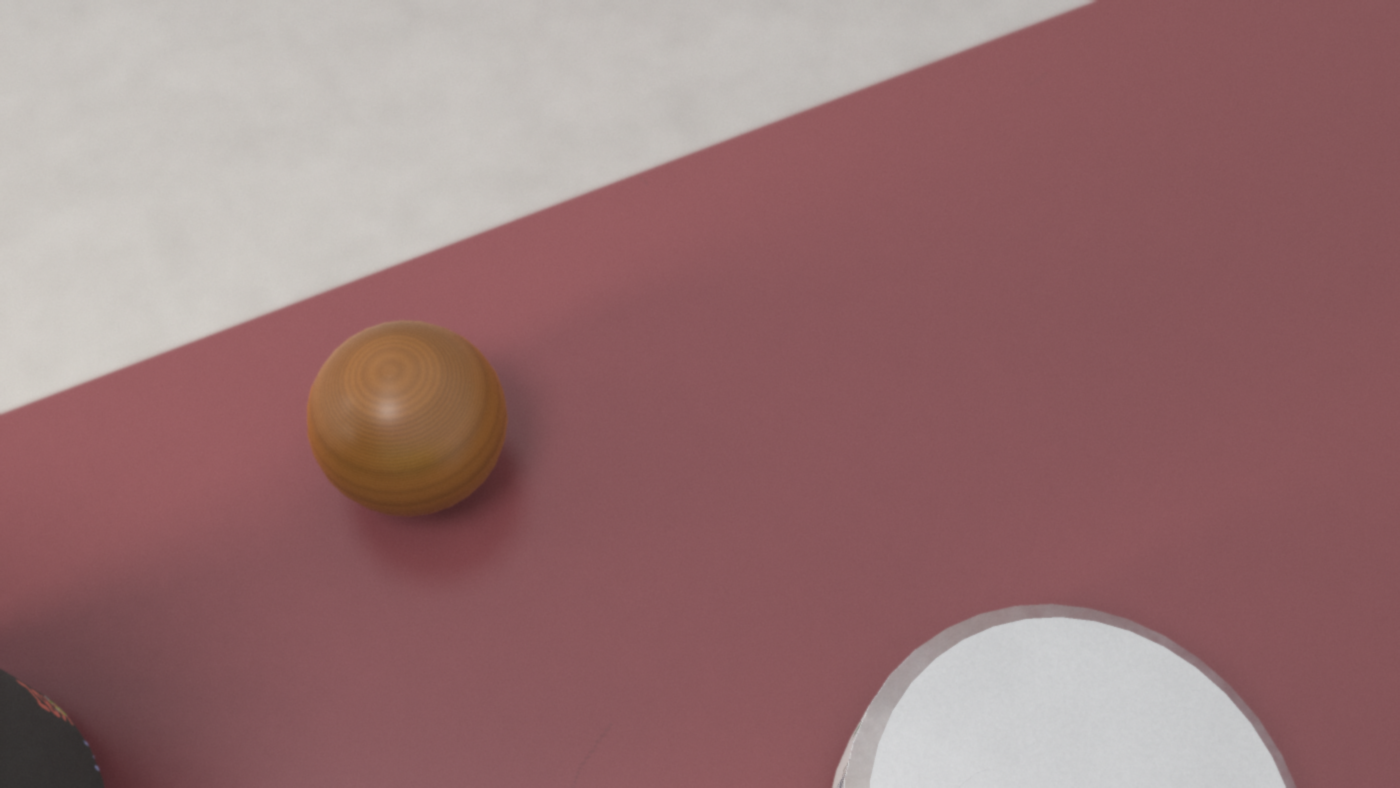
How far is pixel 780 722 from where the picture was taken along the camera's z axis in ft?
0.872

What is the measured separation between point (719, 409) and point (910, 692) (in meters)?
0.091

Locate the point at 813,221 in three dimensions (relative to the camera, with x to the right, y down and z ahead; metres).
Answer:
(0.030, -0.045, 0.328)

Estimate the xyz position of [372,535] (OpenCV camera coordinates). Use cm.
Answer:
(-7.4, 3.2, 28.3)

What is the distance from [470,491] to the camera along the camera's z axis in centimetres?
27.1

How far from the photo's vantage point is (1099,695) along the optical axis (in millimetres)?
235

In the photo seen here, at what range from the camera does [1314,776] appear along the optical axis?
26.4cm

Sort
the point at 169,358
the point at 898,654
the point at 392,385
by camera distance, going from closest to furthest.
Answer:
the point at 392,385 < the point at 898,654 < the point at 169,358

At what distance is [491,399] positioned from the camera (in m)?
0.266

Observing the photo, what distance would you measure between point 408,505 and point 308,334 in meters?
0.068

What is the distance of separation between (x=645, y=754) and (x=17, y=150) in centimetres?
118.4

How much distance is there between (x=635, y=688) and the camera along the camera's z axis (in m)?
0.268

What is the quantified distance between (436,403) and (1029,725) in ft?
0.428

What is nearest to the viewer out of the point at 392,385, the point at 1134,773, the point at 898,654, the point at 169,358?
the point at 1134,773

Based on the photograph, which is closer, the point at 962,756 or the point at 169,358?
the point at 962,756

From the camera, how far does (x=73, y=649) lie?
0.882ft

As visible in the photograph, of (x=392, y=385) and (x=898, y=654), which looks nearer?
(x=392, y=385)

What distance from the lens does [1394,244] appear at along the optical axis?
1.081 ft

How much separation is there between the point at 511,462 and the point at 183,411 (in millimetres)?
79

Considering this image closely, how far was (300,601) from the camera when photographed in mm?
275

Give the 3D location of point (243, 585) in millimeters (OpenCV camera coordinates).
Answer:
(-100, 42, 277)

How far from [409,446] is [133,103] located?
1.143m
